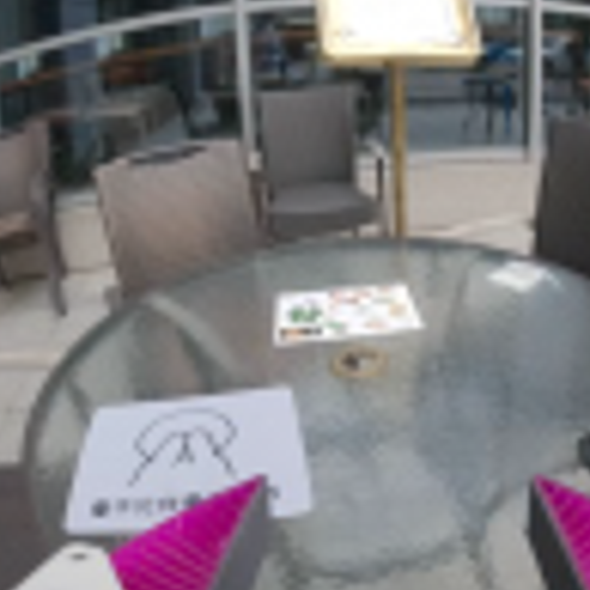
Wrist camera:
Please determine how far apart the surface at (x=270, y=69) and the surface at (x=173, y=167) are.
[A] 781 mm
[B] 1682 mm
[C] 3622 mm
[B] 1682 mm
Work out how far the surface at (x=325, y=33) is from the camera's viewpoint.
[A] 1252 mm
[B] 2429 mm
[A] 1252 mm
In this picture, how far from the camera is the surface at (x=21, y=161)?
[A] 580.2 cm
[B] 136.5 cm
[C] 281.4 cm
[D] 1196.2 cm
[C] 281.4 cm
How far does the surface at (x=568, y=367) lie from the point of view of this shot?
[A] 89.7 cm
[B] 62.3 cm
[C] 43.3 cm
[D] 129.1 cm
[B] 62.3 cm
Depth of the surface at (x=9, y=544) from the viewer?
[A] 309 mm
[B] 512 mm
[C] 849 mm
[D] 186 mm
[C] 849 mm
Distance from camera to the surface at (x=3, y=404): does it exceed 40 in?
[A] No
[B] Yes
[B] Yes
